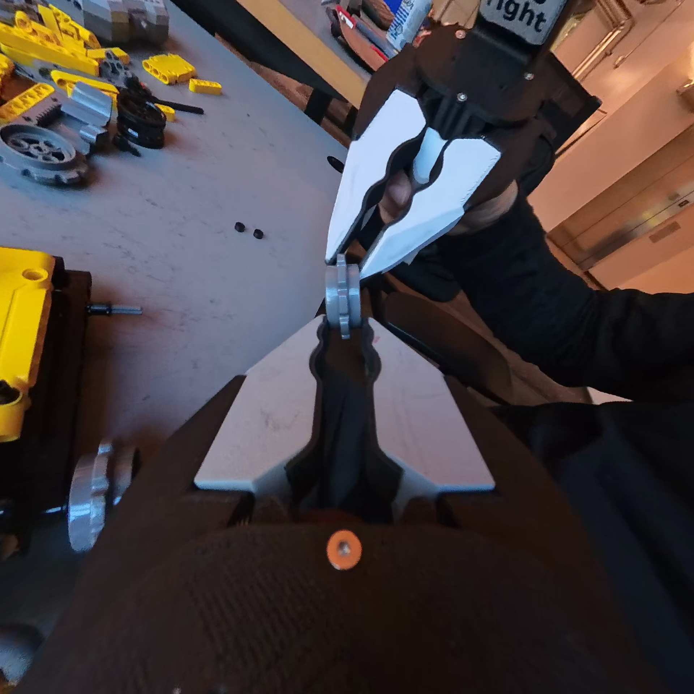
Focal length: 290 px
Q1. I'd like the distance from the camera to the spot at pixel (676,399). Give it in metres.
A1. Around 0.22 metres.

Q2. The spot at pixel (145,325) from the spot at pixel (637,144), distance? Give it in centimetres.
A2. About 612 centimetres.

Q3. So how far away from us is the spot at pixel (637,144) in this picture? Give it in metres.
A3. About 3.91 metres.

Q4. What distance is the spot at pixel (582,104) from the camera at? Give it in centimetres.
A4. The camera is 92 centimetres from the spot at pixel (582,104).

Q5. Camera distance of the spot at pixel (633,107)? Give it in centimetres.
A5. Maybe 371 centimetres.

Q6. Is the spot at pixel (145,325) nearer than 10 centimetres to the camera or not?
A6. no

